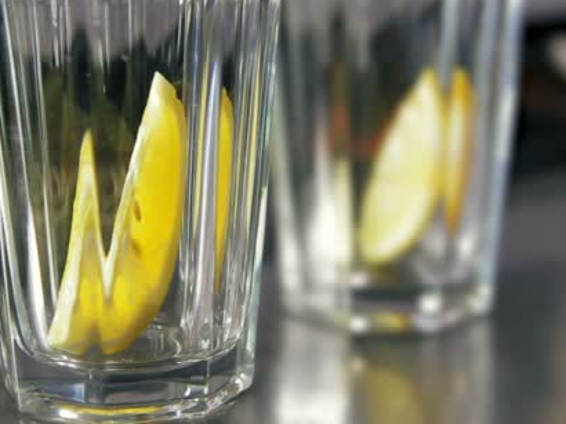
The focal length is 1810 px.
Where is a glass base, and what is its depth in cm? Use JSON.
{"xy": [396, 308], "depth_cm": 48.2}
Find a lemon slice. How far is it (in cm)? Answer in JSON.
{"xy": [134, 236], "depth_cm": 38.7}
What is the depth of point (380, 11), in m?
0.475
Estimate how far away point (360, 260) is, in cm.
48.4
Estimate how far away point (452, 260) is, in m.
0.489
